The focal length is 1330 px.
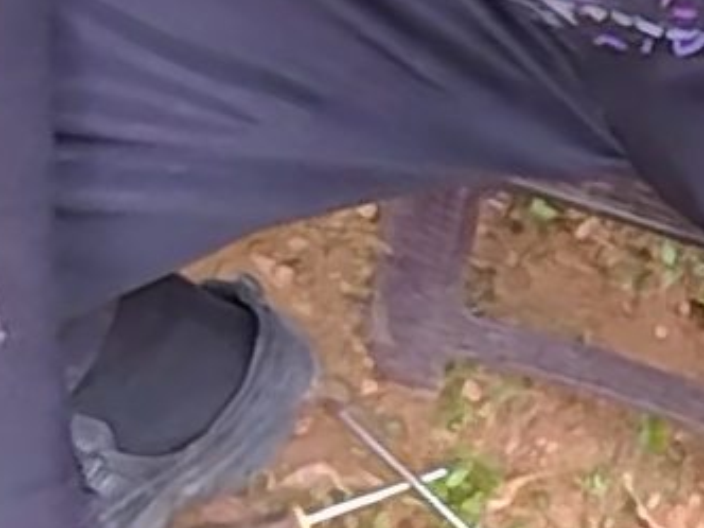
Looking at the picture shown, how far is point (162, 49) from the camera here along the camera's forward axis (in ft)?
1.328

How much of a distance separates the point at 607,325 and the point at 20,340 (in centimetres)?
52.9

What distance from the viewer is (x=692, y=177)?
0.411 meters

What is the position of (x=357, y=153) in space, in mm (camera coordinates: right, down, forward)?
(2, -37, 446)

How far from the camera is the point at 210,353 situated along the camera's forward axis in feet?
2.285

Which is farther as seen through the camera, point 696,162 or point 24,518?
point 696,162

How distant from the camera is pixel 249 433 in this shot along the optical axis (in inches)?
29.42

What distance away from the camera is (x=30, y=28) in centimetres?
35.0

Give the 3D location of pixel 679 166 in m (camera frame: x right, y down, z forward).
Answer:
(0.102, -0.030, 0.413)

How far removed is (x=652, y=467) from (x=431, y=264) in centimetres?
19.7

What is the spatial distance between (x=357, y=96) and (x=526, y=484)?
38.9cm

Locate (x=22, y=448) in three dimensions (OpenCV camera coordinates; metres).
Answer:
(-0.082, 0.046, 0.327)

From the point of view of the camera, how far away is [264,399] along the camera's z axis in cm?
74.6

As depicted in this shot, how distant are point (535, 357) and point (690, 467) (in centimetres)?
12.4

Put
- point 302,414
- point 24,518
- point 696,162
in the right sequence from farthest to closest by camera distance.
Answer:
1. point 302,414
2. point 696,162
3. point 24,518

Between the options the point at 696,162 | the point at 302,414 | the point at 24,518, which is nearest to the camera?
the point at 24,518

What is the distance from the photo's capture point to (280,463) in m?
0.771

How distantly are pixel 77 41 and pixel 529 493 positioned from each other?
17.77 inches

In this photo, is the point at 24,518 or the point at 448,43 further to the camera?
the point at 448,43

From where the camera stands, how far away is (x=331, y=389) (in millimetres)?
789

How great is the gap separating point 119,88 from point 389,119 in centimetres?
8.9

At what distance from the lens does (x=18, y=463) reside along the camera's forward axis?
1.066 ft
